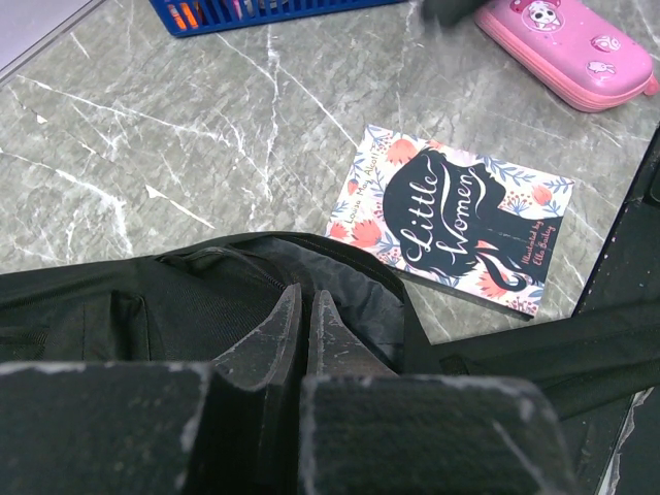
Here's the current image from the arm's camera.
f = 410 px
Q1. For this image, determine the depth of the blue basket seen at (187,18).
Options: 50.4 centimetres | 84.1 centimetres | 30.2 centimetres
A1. 50.4 centimetres

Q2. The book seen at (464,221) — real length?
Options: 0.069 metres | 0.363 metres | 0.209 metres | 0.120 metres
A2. 0.209 metres

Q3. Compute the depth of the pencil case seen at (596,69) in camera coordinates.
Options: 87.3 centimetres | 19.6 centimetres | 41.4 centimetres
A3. 41.4 centimetres

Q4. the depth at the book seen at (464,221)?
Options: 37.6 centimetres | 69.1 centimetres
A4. 37.6 centimetres

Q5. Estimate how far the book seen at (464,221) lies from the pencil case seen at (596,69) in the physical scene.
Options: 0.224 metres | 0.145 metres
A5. 0.224 metres

